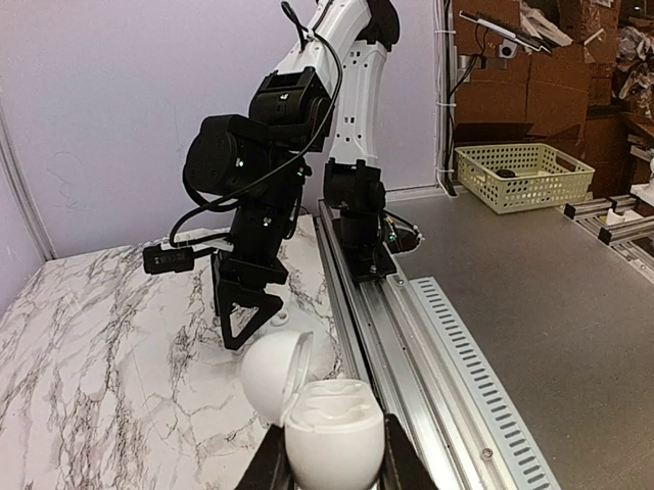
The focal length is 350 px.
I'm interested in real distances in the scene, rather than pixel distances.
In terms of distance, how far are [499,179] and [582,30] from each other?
93.29 inches

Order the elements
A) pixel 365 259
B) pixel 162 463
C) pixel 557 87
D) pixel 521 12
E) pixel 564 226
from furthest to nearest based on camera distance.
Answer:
1. pixel 557 87
2. pixel 521 12
3. pixel 564 226
4. pixel 365 259
5. pixel 162 463

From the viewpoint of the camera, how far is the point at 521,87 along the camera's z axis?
1803 millimetres

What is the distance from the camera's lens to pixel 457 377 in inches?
13.45

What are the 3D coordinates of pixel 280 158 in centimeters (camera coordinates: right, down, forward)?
(-4.9, -8.7, 31.2)

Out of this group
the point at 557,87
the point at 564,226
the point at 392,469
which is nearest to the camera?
the point at 392,469

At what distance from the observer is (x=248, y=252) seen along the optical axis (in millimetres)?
333

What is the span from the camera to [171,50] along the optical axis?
0.545 metres

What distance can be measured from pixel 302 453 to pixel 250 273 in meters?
0.264

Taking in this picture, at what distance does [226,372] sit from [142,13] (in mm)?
666

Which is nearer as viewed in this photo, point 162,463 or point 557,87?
point 162,463

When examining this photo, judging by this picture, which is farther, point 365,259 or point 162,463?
point 365,259

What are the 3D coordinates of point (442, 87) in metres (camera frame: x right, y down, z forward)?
(0.231, -0.347, 0.647)

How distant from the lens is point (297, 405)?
0.075 meters

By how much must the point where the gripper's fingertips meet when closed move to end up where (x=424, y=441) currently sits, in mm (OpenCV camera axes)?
(85, 125, 192)

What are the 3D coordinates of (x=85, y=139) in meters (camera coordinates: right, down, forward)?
(-0.543, -0.247, 0.594)

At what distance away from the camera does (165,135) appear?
62.8 cm

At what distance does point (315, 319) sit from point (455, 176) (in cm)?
52.1

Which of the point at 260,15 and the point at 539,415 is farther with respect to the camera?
the point at 260,15

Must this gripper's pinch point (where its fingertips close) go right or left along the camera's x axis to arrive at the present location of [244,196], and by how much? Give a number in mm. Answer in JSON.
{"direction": "left", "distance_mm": 78}

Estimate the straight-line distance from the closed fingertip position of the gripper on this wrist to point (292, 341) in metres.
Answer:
0.031

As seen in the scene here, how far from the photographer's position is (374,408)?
0.074 metres

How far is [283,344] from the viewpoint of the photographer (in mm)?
93

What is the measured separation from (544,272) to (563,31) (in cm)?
255.8

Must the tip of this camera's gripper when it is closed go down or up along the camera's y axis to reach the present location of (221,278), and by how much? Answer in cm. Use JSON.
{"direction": "up", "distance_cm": 2.9}

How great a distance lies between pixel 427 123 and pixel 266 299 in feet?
1.865

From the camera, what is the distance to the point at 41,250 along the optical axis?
66.9 cm
